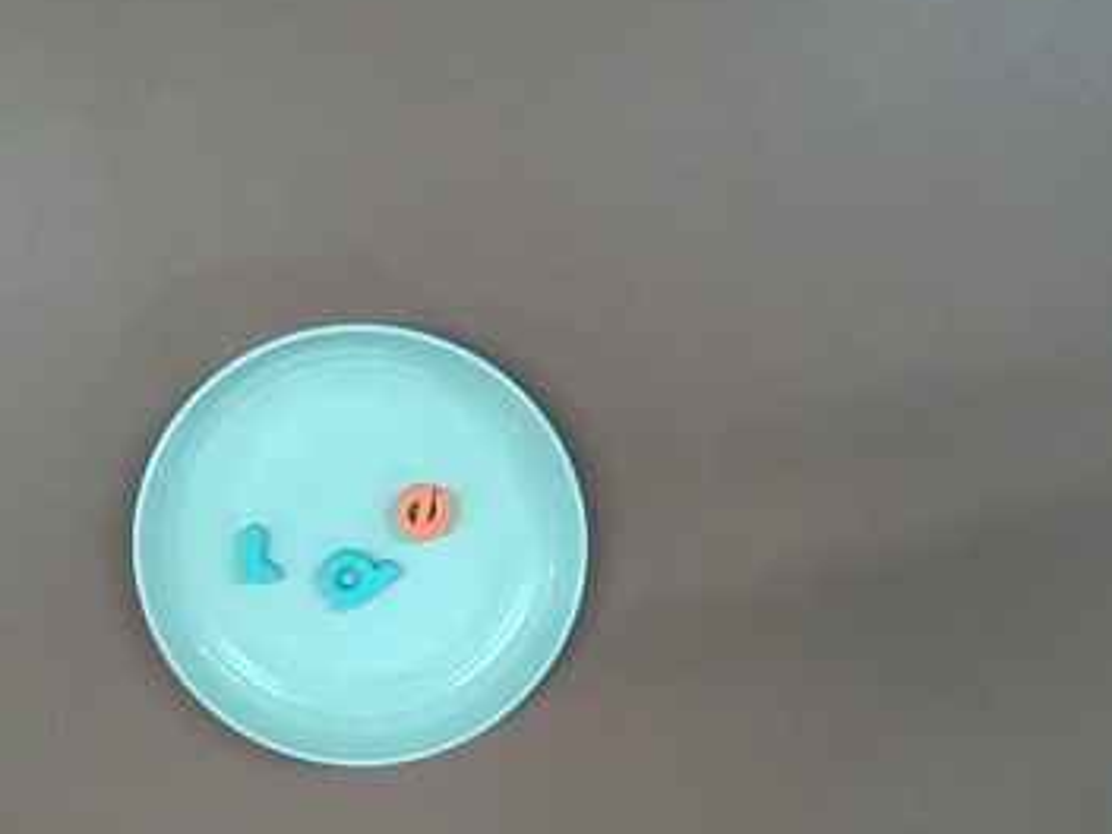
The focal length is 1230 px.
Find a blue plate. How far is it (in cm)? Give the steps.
Position in the image: (345, 636)
Opposite edges: (134, 546), (586, 546)
Apparent span = 586 - 134 = 452 px
Physical span: about 19.9 cm
Depth = focal length * physical span / apparent span = 1230 * 19.9 / 452 = 54.2 cm
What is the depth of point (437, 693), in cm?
57.1
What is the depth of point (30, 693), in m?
0.574
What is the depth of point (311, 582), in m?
0.561
